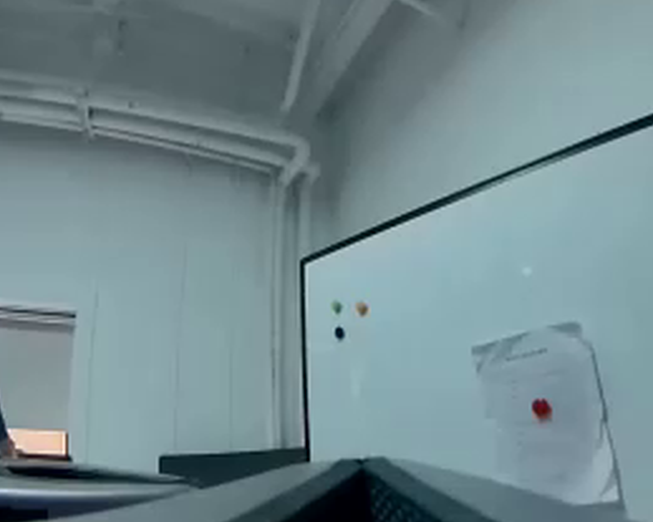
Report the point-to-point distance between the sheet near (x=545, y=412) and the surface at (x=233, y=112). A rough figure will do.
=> 2.2 metres
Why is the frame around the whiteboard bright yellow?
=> It's actually black, not yellow.
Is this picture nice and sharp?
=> No, it looks rather soft and blurry, with a cool bluish tint.
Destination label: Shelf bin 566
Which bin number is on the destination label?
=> The destination label says bin 566.
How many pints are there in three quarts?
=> There are six pints in three quarts.
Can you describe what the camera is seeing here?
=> The camera looks up at the corner of a pale room with pipes running along the wall near the ceiling. A large whiteboard on the right holds some small coloured magnets and a printed page. Dark and grey shapes fill the bottom edge, and there is an opening or window at the lower left.
